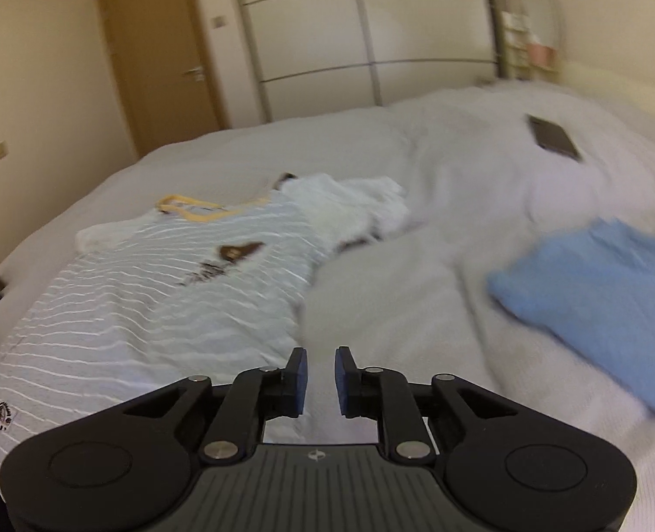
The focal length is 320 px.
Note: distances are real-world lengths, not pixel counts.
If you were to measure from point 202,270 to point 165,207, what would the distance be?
0.301 m

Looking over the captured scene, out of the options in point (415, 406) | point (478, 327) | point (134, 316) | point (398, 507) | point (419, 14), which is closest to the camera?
point (398, 507)

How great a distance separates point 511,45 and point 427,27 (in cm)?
62.2

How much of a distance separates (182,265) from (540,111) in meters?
0.704

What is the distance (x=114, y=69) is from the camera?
201.6cm

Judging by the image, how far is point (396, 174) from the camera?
48.4cm

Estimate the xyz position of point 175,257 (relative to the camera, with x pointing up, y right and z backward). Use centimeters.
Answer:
(1.2, -19.0, -37.6)

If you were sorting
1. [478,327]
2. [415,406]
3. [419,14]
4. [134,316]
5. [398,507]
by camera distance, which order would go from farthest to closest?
[419,14] → [134,316] → [478,327] → [415,406] → [398,507]

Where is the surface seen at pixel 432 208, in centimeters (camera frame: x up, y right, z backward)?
(7.2, 13.2, -38.8)

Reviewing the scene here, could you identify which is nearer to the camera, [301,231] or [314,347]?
[314,347]

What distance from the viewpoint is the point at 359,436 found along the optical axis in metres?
0.157

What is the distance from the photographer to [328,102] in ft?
7.293

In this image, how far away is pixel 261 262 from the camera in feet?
1.056

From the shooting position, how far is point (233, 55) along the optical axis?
6.651 feet

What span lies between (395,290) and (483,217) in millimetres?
181

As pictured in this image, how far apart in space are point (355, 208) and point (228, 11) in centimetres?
246.0

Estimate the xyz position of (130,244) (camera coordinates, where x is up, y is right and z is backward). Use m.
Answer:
(0.039, -0.318, -0.457)

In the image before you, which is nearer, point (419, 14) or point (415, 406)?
point (415, 406)

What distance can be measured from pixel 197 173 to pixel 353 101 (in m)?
1.848

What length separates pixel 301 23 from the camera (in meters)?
1.890

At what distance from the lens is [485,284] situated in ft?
0.800

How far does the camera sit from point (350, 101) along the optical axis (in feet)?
7.220

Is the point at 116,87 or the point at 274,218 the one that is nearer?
the point at 274,218
